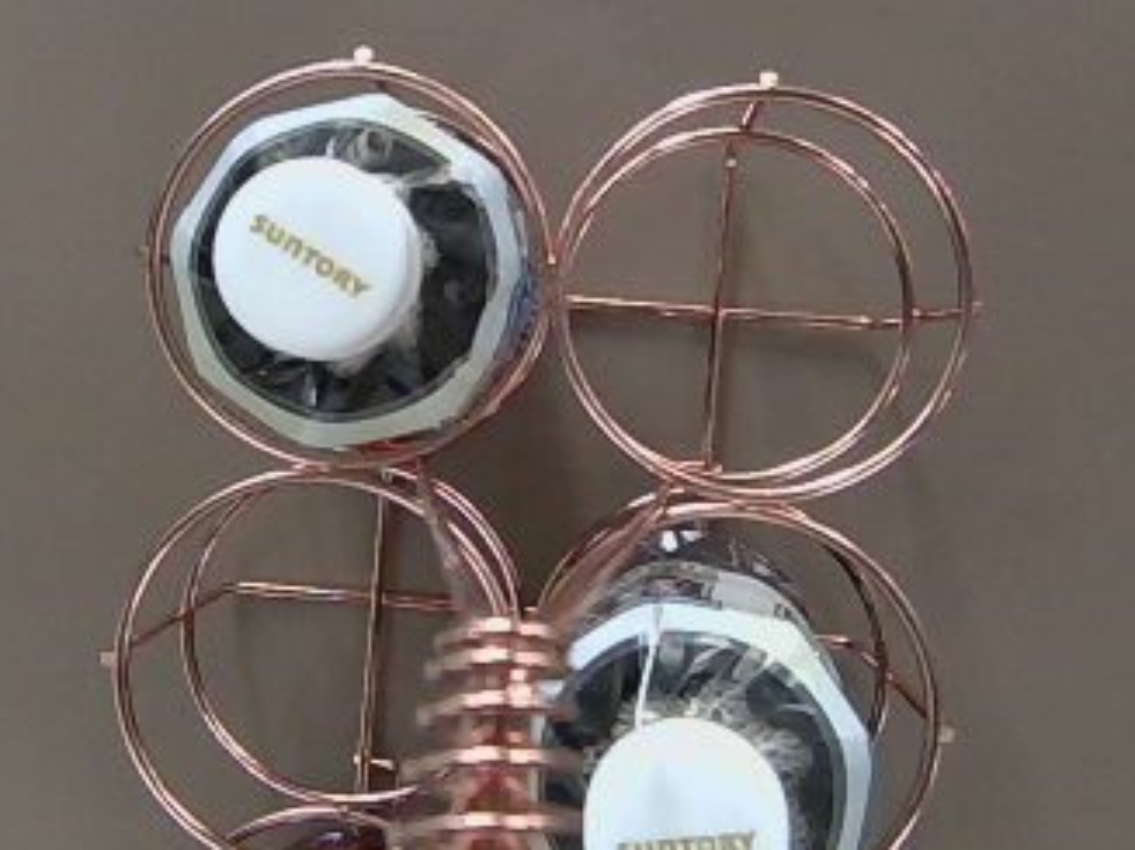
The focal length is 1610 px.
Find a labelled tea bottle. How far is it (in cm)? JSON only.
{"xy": [720, 782], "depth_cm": 23.6}
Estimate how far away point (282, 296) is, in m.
0.239
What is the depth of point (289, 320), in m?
0.240
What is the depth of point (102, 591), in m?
0.462
